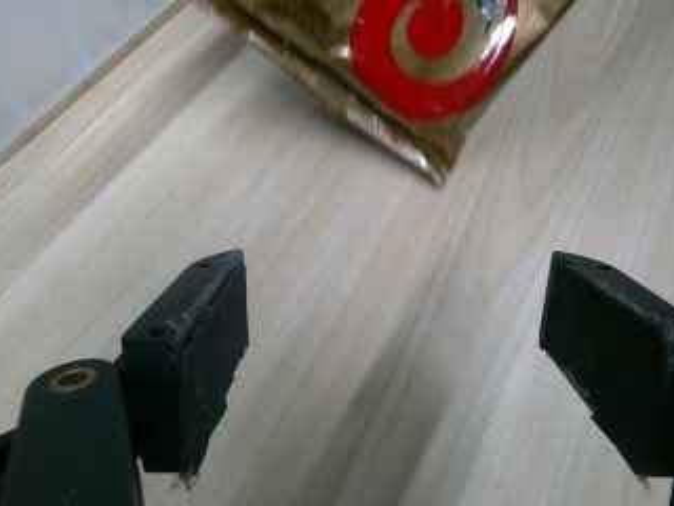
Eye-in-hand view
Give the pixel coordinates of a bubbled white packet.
No bubbled white packet visible.
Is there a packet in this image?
Yes.
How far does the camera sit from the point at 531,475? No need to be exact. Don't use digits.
Thirteen centimetres.
